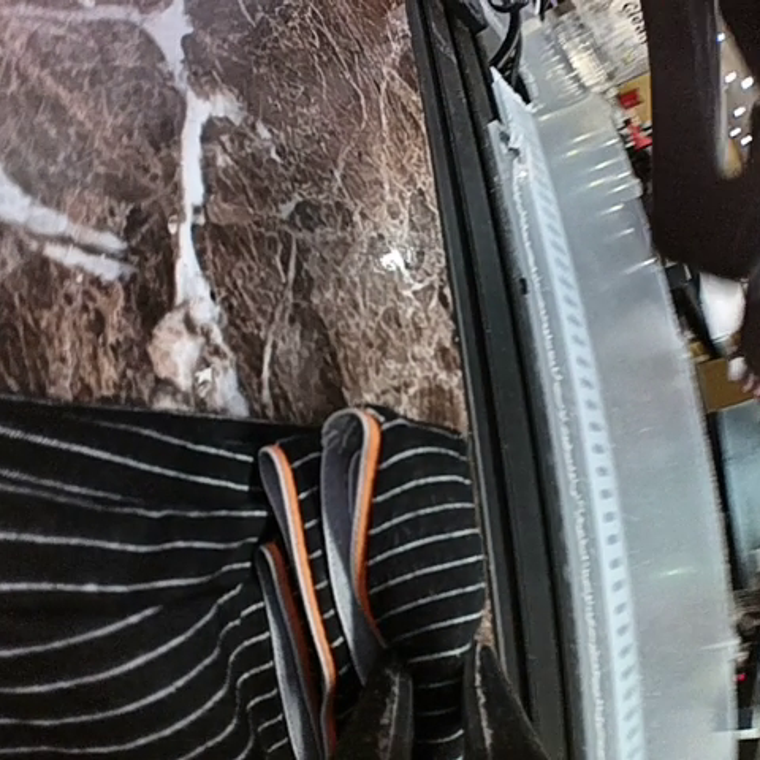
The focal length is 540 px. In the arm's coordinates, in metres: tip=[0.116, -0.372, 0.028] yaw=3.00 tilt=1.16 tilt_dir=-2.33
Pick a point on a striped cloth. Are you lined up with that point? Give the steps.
Striped cloth: pixel (125, 610)
Going straight down, the gripper lands at: (358, 663)
Error right in the image ≈ -0.052 m
Error up in the image ≈ 0.009 m
Image right, in the arm's axes = (cos(yaw), sin(yaw)) = (cos(3.00), sin(3.00)) = (-0.990, 0.141)
Image up, in the arm's axes = (-sin(yaw), cos(yaw)) = (-0.141, -0.990)
Move = error right × image right + error up × image up = -0.052 × (-0.990, 0.141) + 0.009 × (-0.141, -0.990) = (0.050, -0.016) m
New position = tip + move = (0.116, -0.372) + (0.050, -0.016) = (0.166, -0.388) m
Length of the move = √(0.050² + (-0.016)²) = 0.052 m
Lined up (within 0.02 m)? 0.052 ≥ 0.02, so no
